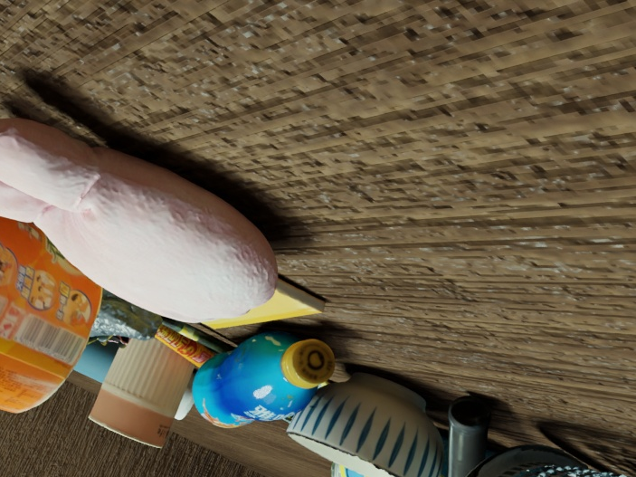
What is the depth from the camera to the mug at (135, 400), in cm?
86.4
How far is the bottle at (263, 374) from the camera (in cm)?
62.4
